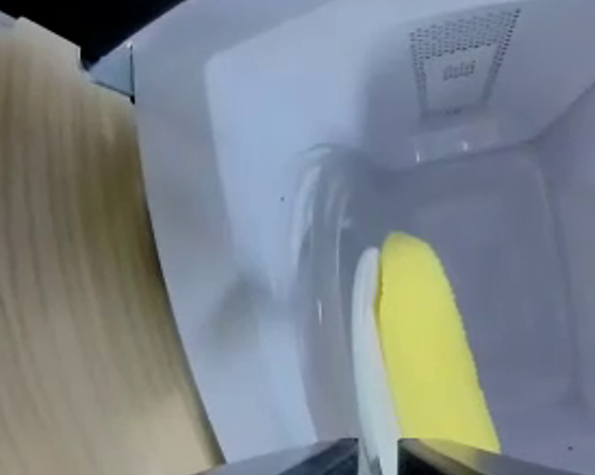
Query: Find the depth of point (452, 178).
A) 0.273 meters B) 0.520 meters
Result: A
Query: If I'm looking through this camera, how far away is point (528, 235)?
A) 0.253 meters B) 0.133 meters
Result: A
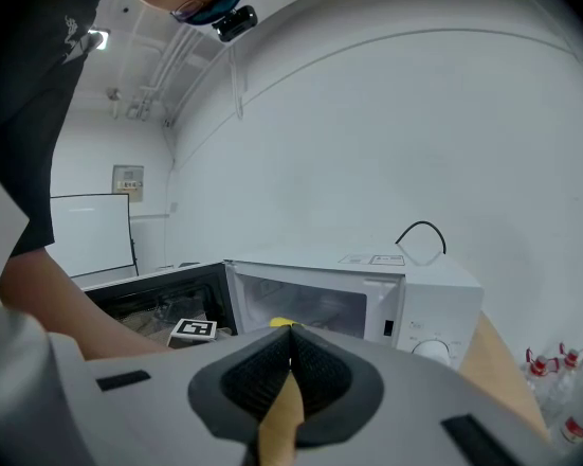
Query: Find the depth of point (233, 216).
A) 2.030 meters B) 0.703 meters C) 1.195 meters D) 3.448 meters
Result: C
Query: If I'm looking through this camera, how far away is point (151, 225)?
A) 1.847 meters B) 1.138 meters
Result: A
